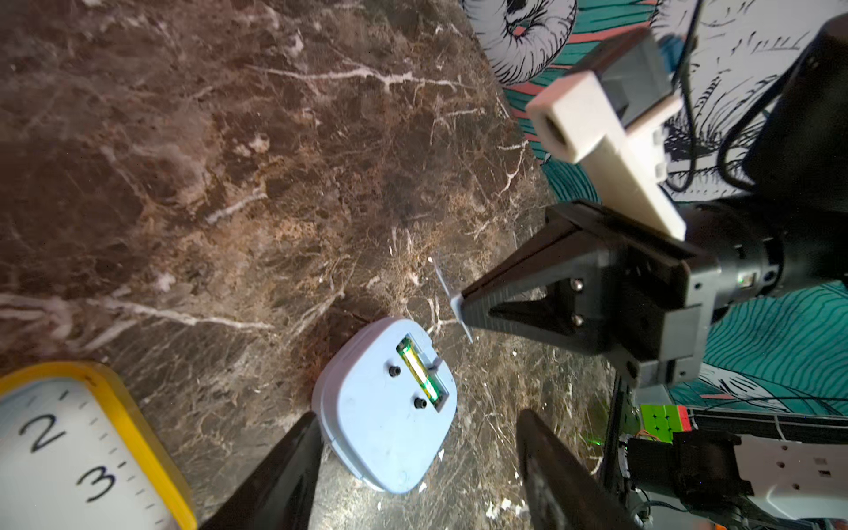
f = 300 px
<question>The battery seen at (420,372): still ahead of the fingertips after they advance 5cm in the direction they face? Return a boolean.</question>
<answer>True</answer>
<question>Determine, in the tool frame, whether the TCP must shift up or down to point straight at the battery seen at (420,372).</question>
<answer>Down</answer>
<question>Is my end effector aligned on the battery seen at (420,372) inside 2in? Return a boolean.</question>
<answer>False</answer>
